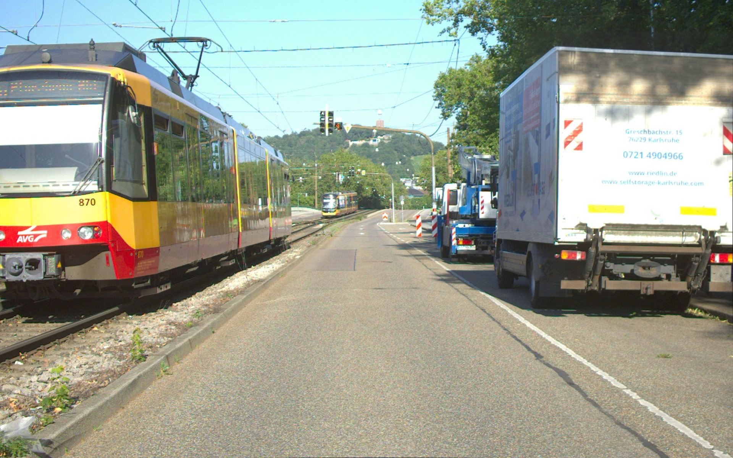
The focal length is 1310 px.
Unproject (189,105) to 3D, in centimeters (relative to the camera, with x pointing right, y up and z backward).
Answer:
(-284, 192, -2131)

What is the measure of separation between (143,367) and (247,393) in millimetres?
1226

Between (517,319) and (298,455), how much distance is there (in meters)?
10.2

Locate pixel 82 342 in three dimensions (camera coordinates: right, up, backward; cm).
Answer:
(-322, -135, -1497)

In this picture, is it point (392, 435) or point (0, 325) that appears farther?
point (0, 325)

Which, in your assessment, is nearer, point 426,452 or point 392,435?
point 426,452

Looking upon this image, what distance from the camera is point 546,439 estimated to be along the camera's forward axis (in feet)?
28.2

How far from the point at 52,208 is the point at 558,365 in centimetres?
732

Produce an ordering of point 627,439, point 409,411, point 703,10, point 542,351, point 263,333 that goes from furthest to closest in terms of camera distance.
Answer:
1. point 703,10
2. point 263,333
3. point 542,351
4. point 409,411
5. point 627,439

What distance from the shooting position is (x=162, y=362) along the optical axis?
38.7 feet

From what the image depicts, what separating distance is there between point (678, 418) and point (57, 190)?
992 centimetres

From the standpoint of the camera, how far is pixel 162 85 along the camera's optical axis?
738 inches

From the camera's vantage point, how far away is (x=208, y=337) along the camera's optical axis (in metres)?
14.5

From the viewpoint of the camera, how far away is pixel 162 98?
18661 millimetres

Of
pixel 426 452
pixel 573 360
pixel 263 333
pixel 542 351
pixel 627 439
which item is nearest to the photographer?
pixel 426 452

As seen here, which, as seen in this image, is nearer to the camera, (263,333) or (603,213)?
(263,333)

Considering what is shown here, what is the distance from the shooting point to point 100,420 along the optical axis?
8.83 metres

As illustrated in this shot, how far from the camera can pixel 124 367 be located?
38.0ft

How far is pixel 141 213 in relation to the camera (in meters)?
17.6

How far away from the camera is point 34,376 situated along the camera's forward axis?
38.1 feet

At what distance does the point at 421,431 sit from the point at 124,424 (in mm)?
2070

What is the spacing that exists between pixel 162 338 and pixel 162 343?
817 millimetres

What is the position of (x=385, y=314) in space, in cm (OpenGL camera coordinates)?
(30, -127, -1854)
